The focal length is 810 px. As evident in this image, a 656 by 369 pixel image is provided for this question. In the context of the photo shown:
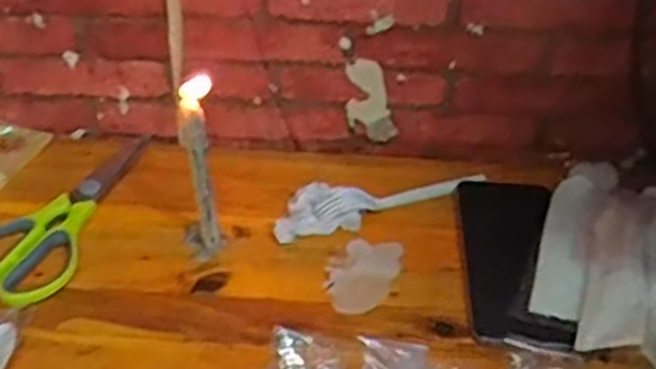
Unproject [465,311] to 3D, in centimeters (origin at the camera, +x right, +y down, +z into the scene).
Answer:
(9.3, 8.6, 55.7)

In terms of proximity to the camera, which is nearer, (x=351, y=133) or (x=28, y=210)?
(x=28, y=210)

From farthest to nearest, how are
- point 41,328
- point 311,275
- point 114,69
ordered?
1. point 114,69
2. point 311,275
3. point 41,328

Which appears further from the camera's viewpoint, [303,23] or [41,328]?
[303,23]

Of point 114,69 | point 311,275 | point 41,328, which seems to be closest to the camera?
point 41,328

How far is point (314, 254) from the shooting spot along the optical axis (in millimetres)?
594

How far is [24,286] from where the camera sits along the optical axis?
55.6 centimetres

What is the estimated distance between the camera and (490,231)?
644 millimetres

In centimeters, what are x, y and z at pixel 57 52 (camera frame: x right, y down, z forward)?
(-21.8, -10.6, 64.6)

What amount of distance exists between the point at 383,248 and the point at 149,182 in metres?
0.198

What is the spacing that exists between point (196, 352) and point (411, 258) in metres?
0.174

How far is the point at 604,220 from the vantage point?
58.7 centimetres

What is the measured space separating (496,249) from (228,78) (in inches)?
9.89

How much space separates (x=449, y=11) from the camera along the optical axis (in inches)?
24.38

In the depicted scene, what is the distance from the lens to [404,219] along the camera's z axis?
0.626 metres

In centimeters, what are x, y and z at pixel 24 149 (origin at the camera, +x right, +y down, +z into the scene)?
(-25.0, -2.8, 66.3)

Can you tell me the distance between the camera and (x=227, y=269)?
58.1cm

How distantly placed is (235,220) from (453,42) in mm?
217

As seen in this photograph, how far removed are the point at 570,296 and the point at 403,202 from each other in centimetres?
15.0

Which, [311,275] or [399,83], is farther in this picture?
[399,83]

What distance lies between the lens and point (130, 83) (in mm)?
665

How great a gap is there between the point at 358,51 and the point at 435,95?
7.4 cm

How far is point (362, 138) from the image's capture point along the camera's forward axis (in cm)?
68.9
